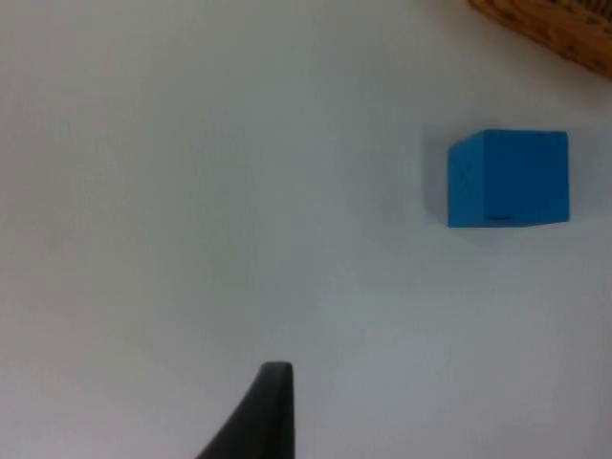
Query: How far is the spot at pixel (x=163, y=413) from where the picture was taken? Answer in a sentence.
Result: In this image, the depth of the spot at pixel (x=163, y=413) is roughly 322 millimetres.
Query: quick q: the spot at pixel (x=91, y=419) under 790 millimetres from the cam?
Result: yes
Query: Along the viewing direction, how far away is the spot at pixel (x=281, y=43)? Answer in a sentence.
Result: The depth of the spot at pixel (x=281, y=43) is 348 millimetres.
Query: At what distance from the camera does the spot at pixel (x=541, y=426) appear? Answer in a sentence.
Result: The camera is separated from the spot at pixel (x=541, y=426) by 357 millimetres.
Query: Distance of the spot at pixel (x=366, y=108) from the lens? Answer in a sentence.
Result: Seen from the camera, the spot at pixel (x=366, y=108) lies at a depth of 353 millimetres.
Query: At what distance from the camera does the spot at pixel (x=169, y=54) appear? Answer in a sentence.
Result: The depth of the spot at pixel (x=169, y=54) is 337 millimetres.
